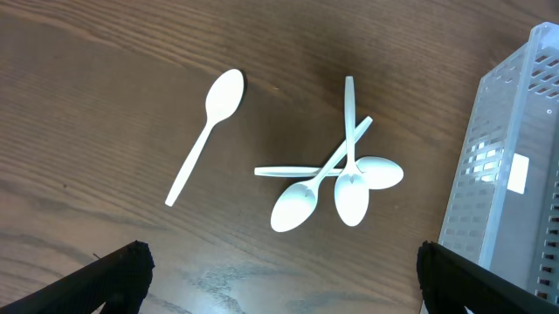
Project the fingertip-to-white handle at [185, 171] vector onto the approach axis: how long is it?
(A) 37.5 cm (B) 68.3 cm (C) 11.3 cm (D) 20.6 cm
D
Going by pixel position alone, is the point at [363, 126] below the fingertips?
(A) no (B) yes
A
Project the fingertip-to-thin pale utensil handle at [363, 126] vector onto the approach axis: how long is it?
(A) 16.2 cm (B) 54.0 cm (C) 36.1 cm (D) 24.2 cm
D
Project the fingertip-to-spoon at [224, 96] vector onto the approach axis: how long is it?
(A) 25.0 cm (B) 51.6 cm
A
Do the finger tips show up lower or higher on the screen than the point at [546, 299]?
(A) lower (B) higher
B
